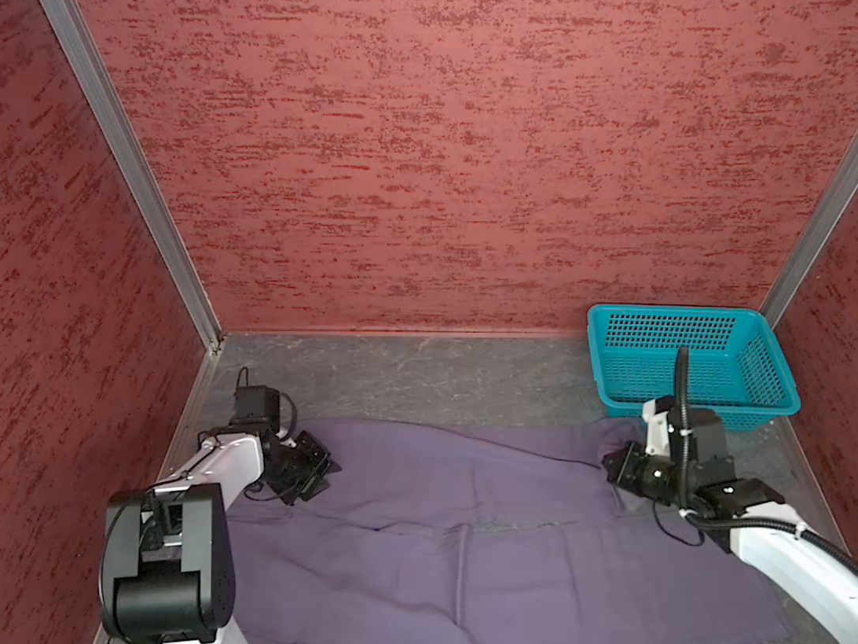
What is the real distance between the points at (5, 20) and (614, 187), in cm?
88.6
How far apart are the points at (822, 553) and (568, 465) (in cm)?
53.0
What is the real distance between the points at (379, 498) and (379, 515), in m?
0.031
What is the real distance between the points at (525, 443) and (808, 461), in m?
0.556
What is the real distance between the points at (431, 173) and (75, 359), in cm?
62.4
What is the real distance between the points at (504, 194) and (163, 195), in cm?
60.9
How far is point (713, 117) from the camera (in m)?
0.904
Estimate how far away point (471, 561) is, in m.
0.913
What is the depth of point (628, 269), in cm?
113.2
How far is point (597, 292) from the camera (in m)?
1.183
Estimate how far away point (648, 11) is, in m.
0.783
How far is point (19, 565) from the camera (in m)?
0.726
